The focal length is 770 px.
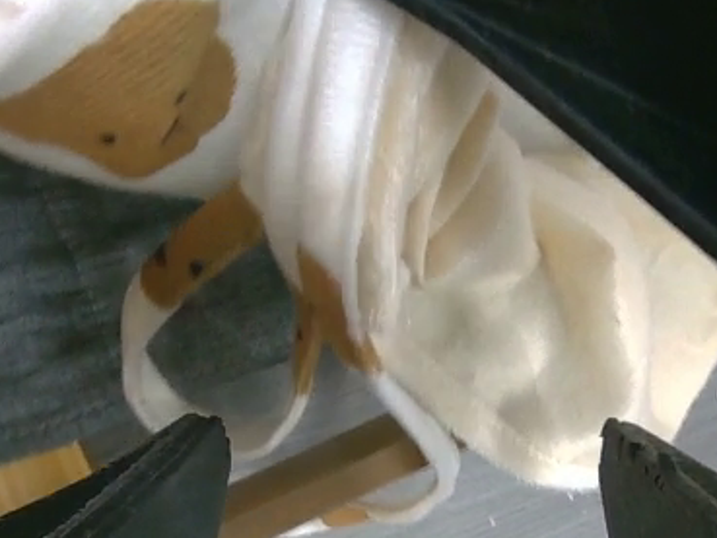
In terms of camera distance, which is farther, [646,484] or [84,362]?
[84,362]

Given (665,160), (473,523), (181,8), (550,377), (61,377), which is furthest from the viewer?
(473,523)

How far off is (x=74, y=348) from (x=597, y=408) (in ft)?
0.44

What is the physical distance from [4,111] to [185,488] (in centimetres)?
6.2

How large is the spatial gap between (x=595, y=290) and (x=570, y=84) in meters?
0.09

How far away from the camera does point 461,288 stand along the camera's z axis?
17.0 cm

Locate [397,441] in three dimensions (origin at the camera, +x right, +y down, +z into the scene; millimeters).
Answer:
(10, 44, 193)

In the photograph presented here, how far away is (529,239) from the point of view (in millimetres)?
169

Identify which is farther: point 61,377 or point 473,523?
point 473,523

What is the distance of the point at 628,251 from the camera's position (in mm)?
172

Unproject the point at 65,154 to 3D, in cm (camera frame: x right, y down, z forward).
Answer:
(-4.5, -1.7, 12.4)

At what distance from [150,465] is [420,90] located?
69mm

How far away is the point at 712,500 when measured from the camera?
0.308 feet

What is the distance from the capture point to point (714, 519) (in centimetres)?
8.7

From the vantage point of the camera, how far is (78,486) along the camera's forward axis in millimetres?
107

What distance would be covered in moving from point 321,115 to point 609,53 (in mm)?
42

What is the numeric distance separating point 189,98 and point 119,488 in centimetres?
5.7

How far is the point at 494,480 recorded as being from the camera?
0.965 feet

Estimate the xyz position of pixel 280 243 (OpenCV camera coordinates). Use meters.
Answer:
(-0.012, -0.004, 0.127)

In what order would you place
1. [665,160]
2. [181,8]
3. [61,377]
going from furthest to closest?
[61,377] > [181,8] > [665,160]

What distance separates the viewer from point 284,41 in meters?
0.11

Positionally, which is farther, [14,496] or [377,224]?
[14,496]

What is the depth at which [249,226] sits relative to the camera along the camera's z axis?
5.28 inches
